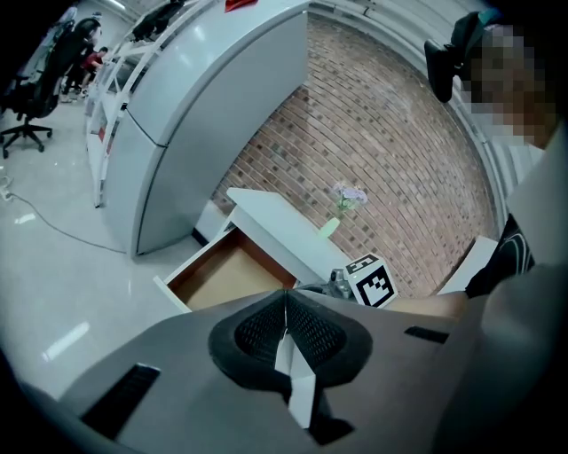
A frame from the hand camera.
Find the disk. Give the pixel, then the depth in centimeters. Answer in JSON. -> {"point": null, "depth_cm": null}
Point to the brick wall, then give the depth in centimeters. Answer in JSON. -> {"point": [381, 133], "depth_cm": 74}
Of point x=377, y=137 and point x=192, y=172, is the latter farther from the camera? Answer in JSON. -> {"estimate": false}
